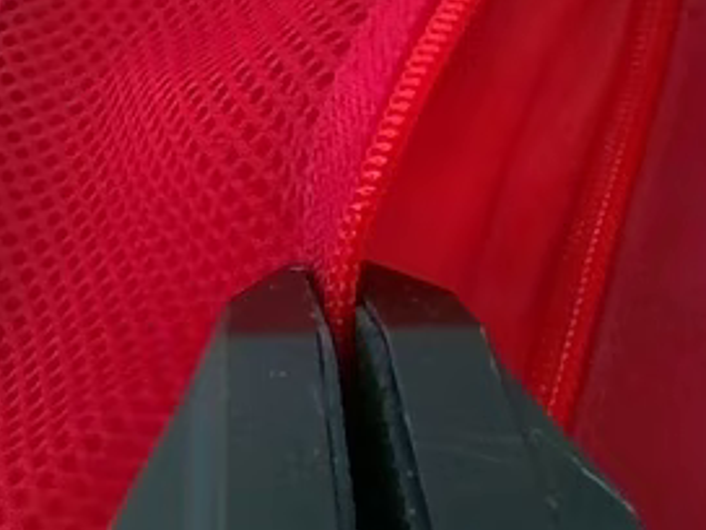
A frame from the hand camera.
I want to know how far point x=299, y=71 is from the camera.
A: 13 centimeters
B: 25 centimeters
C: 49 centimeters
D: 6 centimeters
A
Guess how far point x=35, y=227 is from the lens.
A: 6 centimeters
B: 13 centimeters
B
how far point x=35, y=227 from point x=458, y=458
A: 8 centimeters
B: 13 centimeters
A
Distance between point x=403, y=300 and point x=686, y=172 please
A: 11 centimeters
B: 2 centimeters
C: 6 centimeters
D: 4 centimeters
C
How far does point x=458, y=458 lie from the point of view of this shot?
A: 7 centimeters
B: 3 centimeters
A
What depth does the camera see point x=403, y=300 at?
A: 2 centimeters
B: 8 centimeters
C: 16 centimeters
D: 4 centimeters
B
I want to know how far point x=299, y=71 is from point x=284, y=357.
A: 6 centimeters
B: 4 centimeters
A
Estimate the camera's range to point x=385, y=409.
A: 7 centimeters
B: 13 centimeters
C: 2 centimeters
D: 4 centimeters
A
